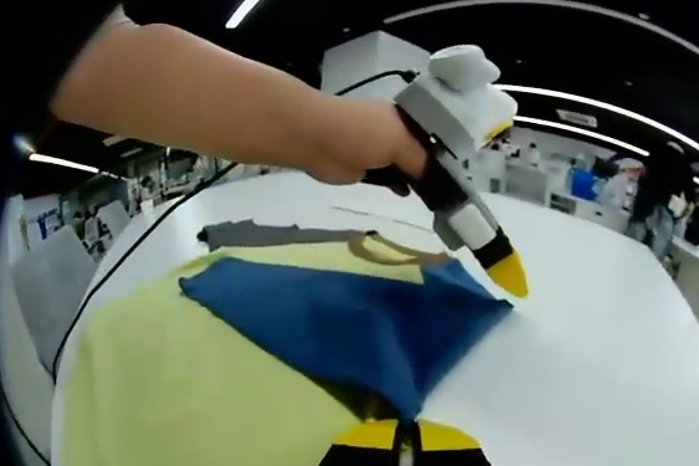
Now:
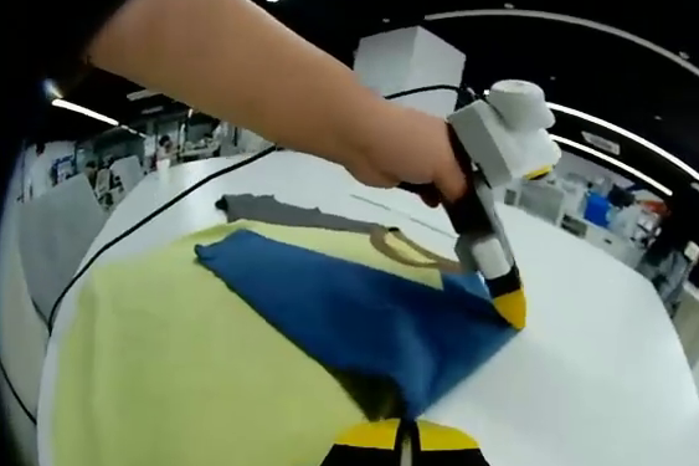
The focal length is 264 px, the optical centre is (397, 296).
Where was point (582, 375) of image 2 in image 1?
[584, 351]
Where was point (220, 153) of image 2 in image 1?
[203, 186]
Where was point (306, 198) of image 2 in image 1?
[285, 217]
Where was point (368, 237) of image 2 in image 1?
[346, 245]
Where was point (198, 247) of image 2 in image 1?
[181, 281]
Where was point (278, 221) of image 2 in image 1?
[258, 243]
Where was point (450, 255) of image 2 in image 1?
[431, 248]
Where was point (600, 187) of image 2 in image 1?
[583, 162]
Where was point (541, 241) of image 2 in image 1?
[528, 223]
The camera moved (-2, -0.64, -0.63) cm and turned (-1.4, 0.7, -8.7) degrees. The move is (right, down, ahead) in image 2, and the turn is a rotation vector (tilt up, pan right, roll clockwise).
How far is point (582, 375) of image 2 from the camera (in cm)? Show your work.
Match in image 1: (584, 351)
Lens distortion: too large to triangulate
Estimated depth ≈ 17.7 cm
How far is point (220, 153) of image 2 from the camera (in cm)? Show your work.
Match in image 1: (203, 186)
Lens distortion: too large to triangulate
Estimated depth ≈ 373.4 cm
